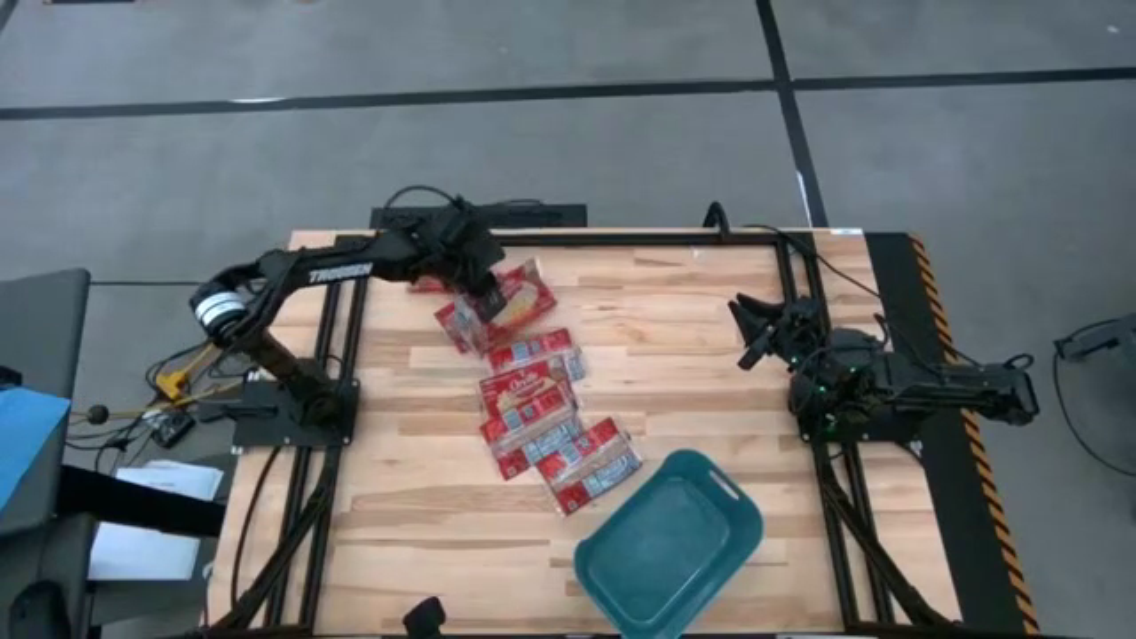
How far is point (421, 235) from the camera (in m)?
0.87
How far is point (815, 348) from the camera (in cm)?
86.0
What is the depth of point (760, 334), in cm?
84.9
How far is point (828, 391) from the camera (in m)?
0.86
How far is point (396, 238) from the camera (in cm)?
82.5
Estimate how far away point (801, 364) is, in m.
0.87
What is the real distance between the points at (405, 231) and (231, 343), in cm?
28.0
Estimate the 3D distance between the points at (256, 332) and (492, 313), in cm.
36.5
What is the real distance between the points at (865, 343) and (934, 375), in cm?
15.7
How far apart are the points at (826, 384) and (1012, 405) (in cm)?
28.5
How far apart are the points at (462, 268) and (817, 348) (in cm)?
57.3
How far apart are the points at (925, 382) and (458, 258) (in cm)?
74.5
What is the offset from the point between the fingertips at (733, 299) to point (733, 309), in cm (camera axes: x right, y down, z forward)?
-0.5, 1.8, -1.8
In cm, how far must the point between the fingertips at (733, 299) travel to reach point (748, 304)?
2.7
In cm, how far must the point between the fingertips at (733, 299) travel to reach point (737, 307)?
3.0
